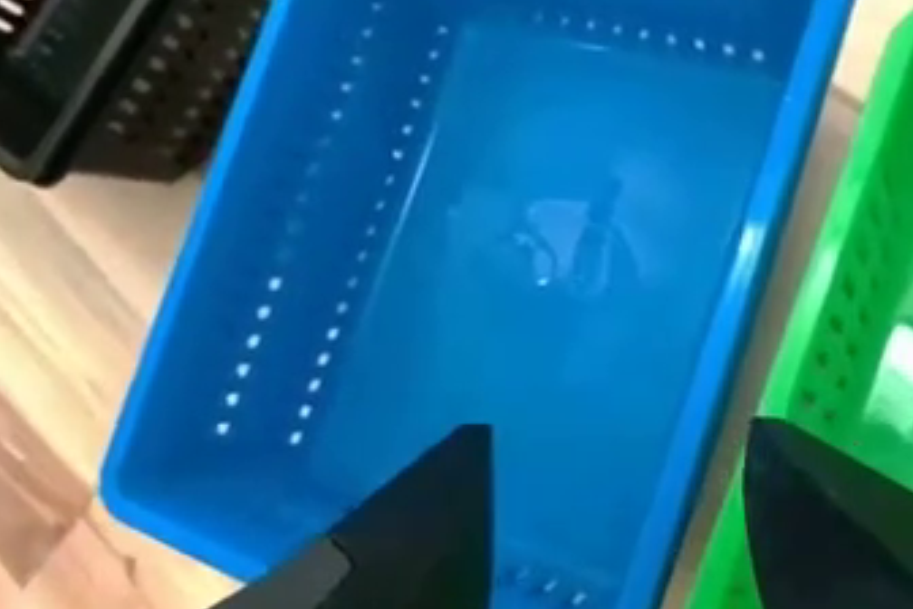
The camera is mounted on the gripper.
the blue basket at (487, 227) horizontal side vs hand ... Left
gripper advance to level with the blue basket ... 0.134 m
